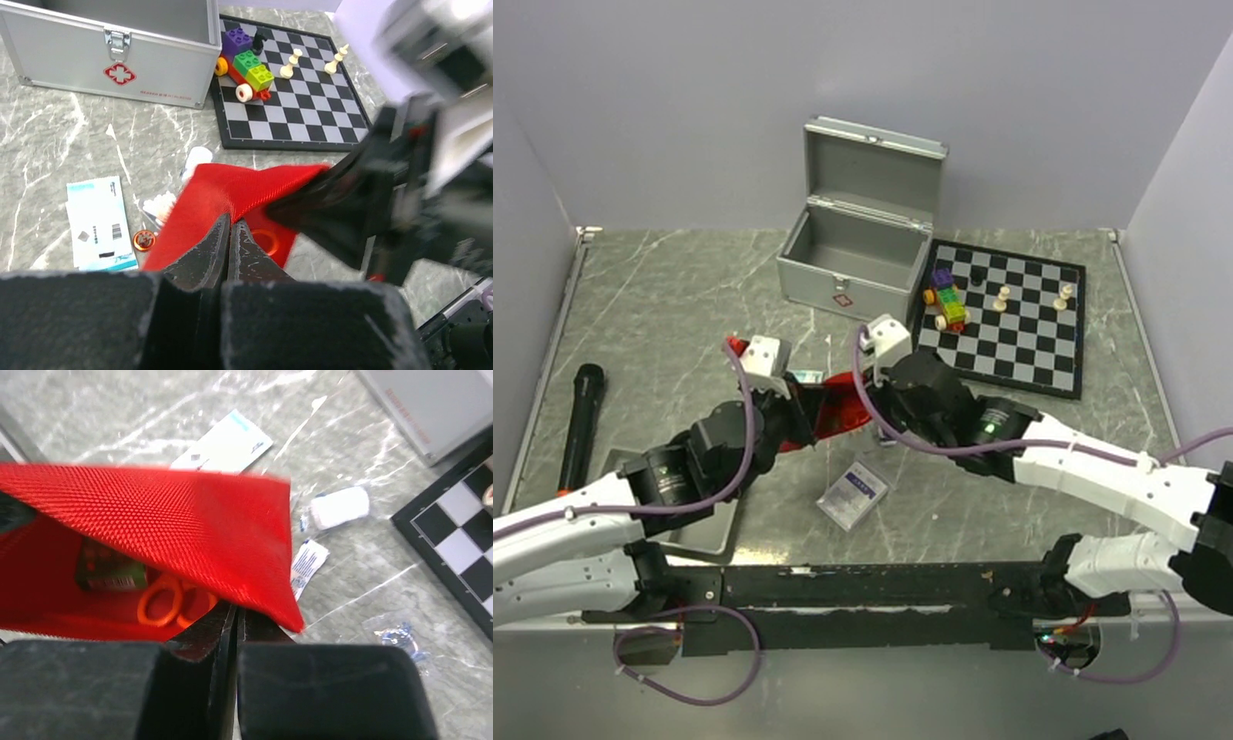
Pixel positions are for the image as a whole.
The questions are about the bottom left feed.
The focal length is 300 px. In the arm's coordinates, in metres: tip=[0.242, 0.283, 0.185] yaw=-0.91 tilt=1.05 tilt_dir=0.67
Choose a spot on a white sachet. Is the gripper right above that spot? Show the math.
White sachet: pixel (308, 566)
Spot straight below the gripper: (241, 590)
Error right in the image ≈ 0.059 m
Error up in the image ≈ 0.034 m
Image right, in the arm's axes = (cos(yaw), sin(yaw)) = (cos(-0.91), sin(-0.91)) = (0.614, -0.790)
Image up, in the arm's axes = (-sin(yaw), cos(yaw)) = (0.790, 0.614)
Move = error right × image right + error up × image up = 0.059 × (0.614, -0.790) + 0.034 × (0.790, 0.614) = (0.063, -0.026) m
Goal = tip + move = (0.242, 0.283) + (0.063, -0.026) = (0.305, 0.257) m
Distance to move = √(0.063² + (-0.026)²) = 0.068 m
Lined up (within 0.02 m)? 0.068 ≥ 0.02, so no
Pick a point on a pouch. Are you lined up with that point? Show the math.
Pouch: pixel (154, 517)
Spot straight below the gripper: (241, 590)
Error right in the image ≈ -0.022 m
Error up in the image ≈ 0.017 m
Image right, in the arm's axes = (cos(yaw), sin(yaw)) = (cos(-0.91), sin(-0.91)) = (0.614, -0.790)
Image up, in the arm's axes = (-sin(yaw), cos(yaw)) = (0.790, 0.614)
Move = error right × image right + error up × image up = -0.022 × (0.614, -0.790) + 0.017 × (0.790, 0.614) = (0.000, 0.028) m
Goal = tip + move = (0.242, 0.283) + (0.000, 0.028) = (0.242, 0.311) m
Distance to move = √(0.000² + 0.028²) = 0.028 m
Lined up (within 0.02 m)? 0.028 ≥ 0.02, so no
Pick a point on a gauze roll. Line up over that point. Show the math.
Gauze roll: pixel (339, 509)
Spot straight below the gripper: (241, 590)
Error right in the image ≈ 0.088 m
Error up in the image ≈ 0.089 m
Image right, in the arm's axes = (cos(yaw), sin(yaw)) = (cos(-0.91), sin(-0.91)) = (0.614, -0.790)
Image up, in the arm's axes = (-sin(yaw), cos(yaw)) = (0.790, 0.614)
Move = error right × image right + error up × image up = 0.088 × (0.614, -0.790) + 0.089 × (0.790, 0.614) = (0.124, -0.015) m
Goal = tip + move = (0.242, 0.283) + (0.124, -0.015) = (0.366, 0.268) m
Distance to move = √(0.124² + (-0.015)²) = 0.125 m
Lined up before the move (within 0.02 m)? 0.125 ≥ 0.02, so no
